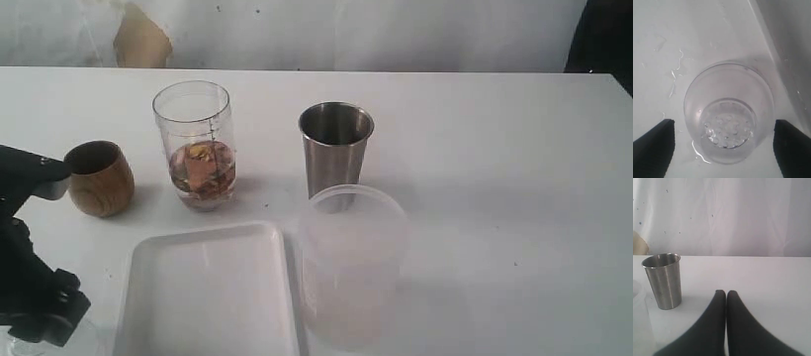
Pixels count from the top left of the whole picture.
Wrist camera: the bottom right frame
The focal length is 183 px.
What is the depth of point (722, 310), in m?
0.091
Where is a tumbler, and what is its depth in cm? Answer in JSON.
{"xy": [663, 280], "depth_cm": 38.4}
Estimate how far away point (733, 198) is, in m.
0.738
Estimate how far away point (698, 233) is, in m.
0.835
